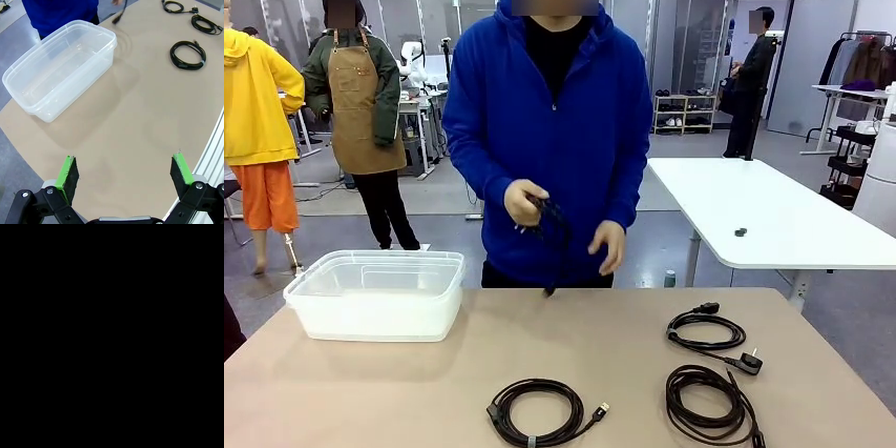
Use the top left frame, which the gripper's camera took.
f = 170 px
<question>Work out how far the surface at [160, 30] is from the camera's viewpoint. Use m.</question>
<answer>0.639 m.</answer>
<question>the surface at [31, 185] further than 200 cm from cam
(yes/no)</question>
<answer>No.</answer>
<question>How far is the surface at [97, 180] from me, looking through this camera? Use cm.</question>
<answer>38.8 cm.</answer>
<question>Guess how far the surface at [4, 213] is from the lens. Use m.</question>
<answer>1.089 m.</answer>
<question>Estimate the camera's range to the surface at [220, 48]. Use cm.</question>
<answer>57.8 cm.</answer>
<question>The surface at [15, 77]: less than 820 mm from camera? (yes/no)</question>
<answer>Yes.</answer>
